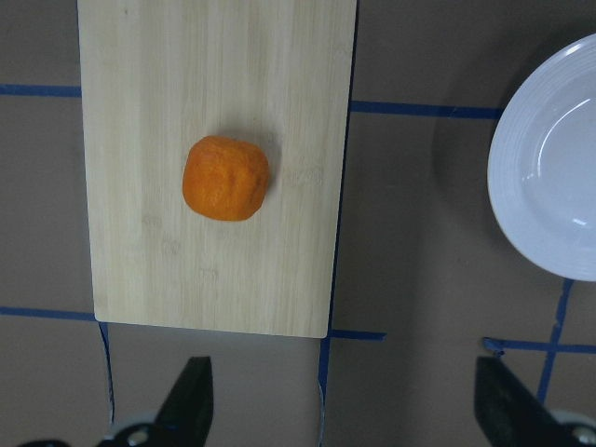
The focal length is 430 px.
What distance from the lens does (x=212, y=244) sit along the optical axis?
1.402ft

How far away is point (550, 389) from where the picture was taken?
46.9 cm

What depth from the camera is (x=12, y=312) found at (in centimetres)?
46.7

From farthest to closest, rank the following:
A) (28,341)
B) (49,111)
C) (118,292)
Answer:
(28,341) > (118,292) > (49,111)

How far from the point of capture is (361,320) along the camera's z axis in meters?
0.455

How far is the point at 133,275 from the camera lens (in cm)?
43.8

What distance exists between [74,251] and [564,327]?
516 millimetres

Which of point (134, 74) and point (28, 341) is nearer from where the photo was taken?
point (134, 74)

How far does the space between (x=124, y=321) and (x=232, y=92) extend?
0.852 ft

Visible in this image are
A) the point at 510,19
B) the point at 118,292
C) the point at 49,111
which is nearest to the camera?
the point at 510,19

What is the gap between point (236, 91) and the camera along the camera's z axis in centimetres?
38.8

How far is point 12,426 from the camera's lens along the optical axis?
1.666 ft

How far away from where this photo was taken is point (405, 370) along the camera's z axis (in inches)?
18.46

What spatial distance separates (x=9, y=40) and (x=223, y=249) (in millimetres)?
272

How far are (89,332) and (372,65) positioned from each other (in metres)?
0.401

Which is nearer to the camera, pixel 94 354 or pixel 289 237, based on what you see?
pixel 289 237

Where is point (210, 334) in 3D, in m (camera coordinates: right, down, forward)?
(-0.096, 0.118, 0.464)

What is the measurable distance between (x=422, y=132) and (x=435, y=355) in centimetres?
23.6

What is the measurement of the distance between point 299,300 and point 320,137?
0.539 ft

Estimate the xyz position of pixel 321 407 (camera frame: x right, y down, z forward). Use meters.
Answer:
(0.024, 0.205, 0.485)

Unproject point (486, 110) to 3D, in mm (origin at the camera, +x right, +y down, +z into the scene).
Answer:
(171, -105, 396)

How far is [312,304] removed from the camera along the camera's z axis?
44.1 centimetres

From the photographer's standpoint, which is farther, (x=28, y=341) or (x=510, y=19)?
(x=28, y=341)
